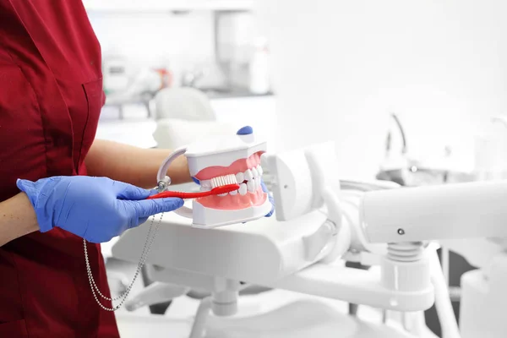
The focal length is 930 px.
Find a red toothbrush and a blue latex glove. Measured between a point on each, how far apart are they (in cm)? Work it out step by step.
Red toothbrush: pixel (196, 194), depth ≈ 110.6 cm
Blue latex glove: pixel (91, 204), depth ≈ 103.3 cm
Difference across the image ≈ 11.2 cm
Depth difference = 110.6 − 103.3 = 7.3 cm
Total distance = √(difference across the image² + depth difference²) = √(11.2² + 7.3²) = 13.4 cm
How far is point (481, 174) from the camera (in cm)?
160.6
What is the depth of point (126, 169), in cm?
130.0
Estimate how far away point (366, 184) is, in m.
1.440
